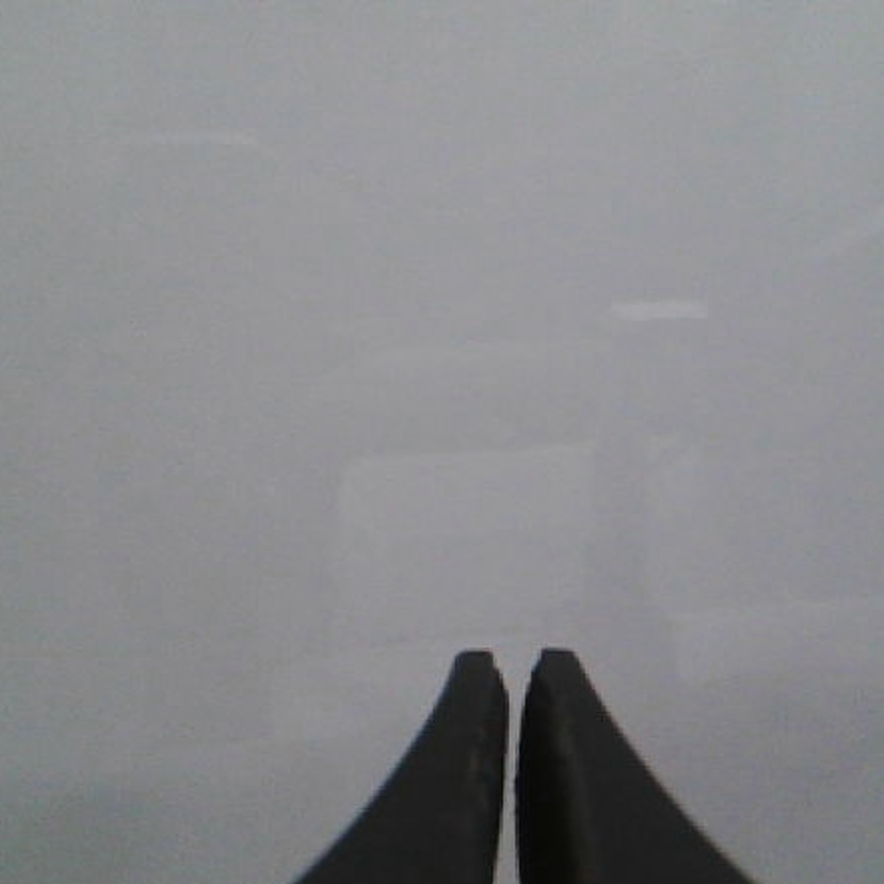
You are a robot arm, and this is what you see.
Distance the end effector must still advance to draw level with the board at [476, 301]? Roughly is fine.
6 inches.
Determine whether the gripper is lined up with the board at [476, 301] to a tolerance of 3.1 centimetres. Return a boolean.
True
